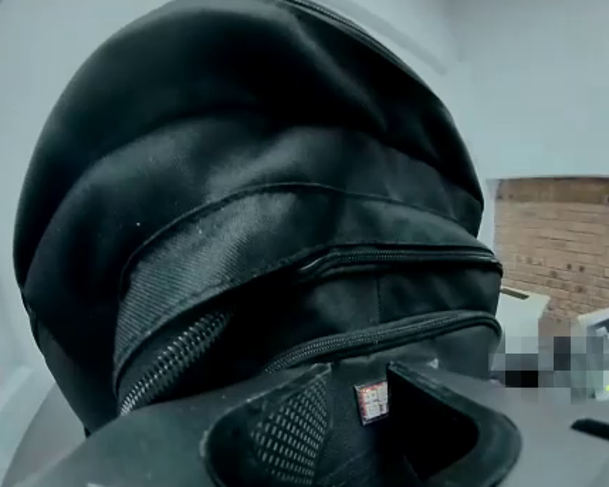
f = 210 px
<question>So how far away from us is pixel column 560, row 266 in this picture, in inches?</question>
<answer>26.3</answer>
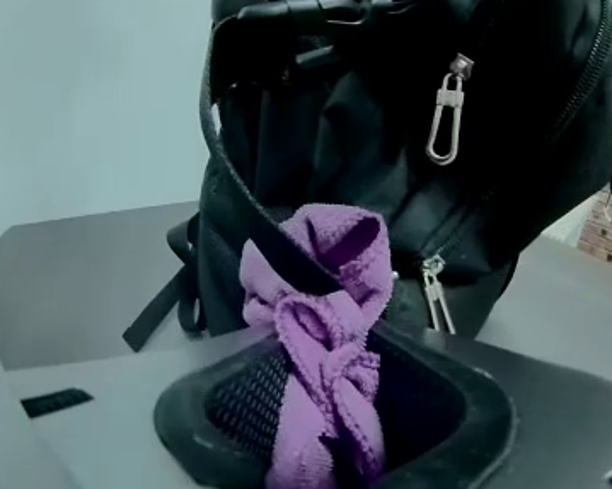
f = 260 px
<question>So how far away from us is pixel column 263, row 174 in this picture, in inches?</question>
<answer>4.9</answer>
